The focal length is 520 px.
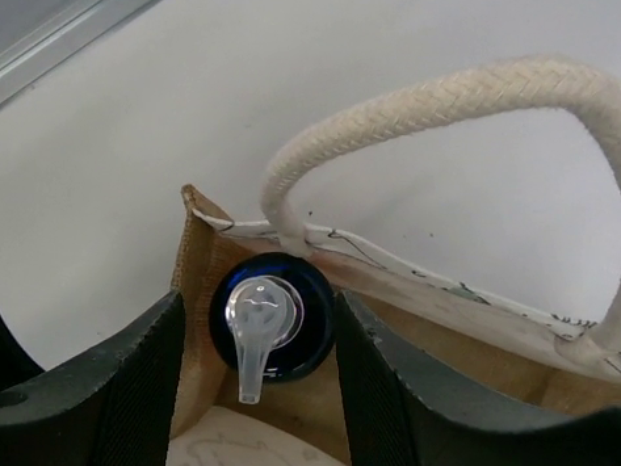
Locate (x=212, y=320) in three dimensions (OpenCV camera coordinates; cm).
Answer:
(-4.2, 3.7, 21.5)

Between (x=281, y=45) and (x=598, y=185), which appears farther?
(x=281, y=45)

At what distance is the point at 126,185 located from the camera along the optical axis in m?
0.373

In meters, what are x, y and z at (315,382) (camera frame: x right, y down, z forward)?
(0.003, 0.097, 0.334)

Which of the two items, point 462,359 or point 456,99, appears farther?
point 462,359

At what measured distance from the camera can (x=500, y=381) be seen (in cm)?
32.6

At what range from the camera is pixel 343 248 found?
0.213 metres

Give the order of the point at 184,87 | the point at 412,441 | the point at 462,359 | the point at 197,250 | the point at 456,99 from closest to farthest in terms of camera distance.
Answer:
the point at 412,441
the point at 456,99
the point at 197,250
the point at 462,359
the point at 184,87

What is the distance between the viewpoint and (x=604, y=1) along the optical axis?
38.6 cm

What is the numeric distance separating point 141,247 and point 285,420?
15.6 centimetres

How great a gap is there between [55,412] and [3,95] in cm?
43.0

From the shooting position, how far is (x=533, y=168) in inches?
14.21

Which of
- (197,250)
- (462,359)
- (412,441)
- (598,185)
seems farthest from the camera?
(598,185)

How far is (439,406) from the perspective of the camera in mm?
73

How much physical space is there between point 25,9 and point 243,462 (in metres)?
0.440

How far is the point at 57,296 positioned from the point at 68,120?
5.43 inches

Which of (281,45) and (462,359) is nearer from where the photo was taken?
(462,359)

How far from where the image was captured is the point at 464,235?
35.3cm

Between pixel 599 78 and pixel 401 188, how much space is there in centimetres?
26.5

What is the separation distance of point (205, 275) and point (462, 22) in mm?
292

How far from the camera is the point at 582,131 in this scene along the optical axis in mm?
365

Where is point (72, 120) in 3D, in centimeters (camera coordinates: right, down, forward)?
(-18.6, -8.9, 38.8)

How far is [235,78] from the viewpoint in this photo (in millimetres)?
388
